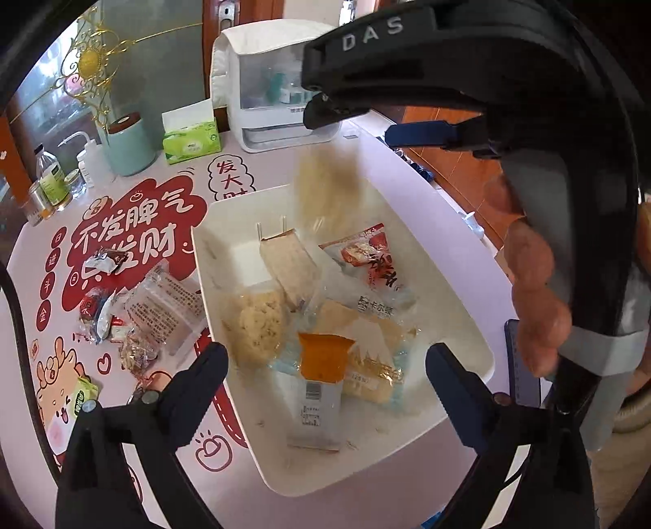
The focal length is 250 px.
Could you figure out which of the point at (314,137) and the point at (258,472) is farther away?
Answer:
The point at (314,137)
Would you say the point at (341,385) or the point at (317,303) is farther from the camera?
Answer:
The point at (317,303)
distance camera the point at (230,294)
Give it in cm.
Answer:
~29.9 centimetres
Estimate the camera's range to the point at (348,413). Give it in cm.
Answer:
~24.3 centimetres
